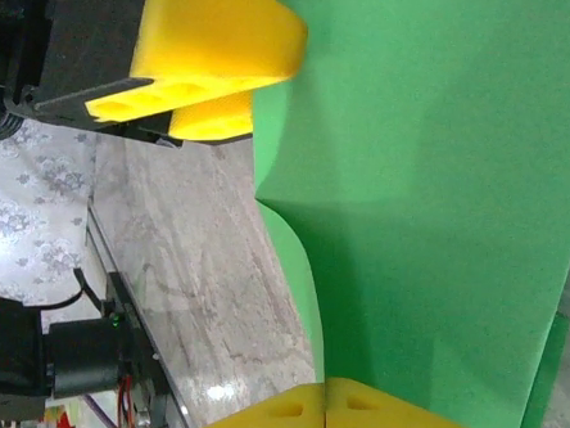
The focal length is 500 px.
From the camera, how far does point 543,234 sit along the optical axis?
0.326 feet

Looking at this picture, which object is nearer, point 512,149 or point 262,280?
point 512,149

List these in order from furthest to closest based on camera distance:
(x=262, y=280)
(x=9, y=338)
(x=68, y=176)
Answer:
1. (x=68, y=176)
2. (x=9, y=338)
3. (x=262, y=280)

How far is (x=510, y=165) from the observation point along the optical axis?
10.3cm

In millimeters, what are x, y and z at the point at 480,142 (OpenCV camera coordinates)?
(43, -16, 107)

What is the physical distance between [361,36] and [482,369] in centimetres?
8.5

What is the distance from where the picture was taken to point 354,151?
128mm

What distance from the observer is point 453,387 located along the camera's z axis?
0.114 metres

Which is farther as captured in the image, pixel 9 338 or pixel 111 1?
pixel 9 338

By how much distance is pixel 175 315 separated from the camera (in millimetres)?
347

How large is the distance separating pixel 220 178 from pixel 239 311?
2.85 inches

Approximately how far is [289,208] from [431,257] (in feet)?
0.149

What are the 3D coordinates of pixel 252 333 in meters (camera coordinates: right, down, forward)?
(-0.015, 0.056, 0.237)

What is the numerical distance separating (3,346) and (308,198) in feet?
1.107

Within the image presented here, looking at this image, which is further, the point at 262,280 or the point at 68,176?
the point at 68,176

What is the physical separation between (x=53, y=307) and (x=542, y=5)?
15.81 inches

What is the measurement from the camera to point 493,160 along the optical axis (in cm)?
10.5

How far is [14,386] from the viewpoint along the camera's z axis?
37.8 cm

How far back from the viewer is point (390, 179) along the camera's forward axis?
0.399 ft

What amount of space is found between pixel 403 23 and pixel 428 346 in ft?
0.253

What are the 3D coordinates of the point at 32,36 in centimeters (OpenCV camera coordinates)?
(-7.1, -5.0, 14.6)

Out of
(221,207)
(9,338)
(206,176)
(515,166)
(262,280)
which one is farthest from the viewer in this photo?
(9,338)

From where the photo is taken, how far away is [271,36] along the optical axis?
0.127 metres
